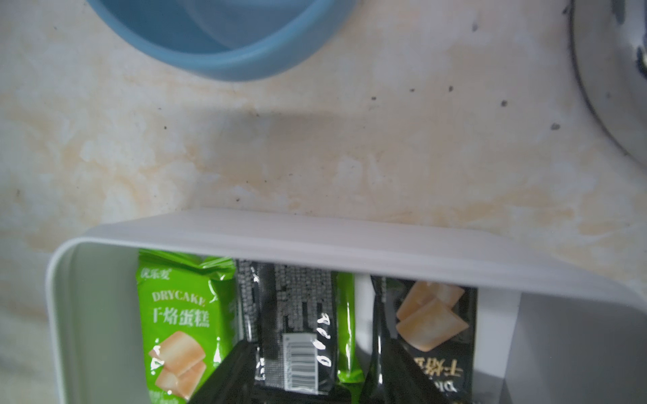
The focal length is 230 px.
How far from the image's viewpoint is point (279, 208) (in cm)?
12.1

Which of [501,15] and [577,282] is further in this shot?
[501,15]

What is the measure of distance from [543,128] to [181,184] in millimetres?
181

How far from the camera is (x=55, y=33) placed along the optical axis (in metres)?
0.130

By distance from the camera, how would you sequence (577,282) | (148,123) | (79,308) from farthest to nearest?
(148,123), (79,308), (577,282)

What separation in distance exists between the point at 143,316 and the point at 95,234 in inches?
1.96

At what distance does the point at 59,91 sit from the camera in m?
0.135

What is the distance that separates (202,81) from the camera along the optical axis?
0.119 m

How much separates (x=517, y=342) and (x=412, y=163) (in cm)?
9.5

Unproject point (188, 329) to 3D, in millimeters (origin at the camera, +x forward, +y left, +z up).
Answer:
(103, 59, -51)

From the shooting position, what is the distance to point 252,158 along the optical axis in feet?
0.397

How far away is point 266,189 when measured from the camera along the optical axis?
0.398 ft

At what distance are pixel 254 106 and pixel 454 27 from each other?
96 millimetres

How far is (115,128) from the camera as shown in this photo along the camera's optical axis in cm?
13.3

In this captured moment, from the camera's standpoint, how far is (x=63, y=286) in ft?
0.256

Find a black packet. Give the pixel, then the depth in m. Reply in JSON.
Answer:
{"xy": [298, 314], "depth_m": 0.097}

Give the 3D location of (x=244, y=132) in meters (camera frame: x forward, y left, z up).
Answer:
(0.120, 0.040, 0.038)

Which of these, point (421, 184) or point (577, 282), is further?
point (421, 184)

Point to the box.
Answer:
[315,237]
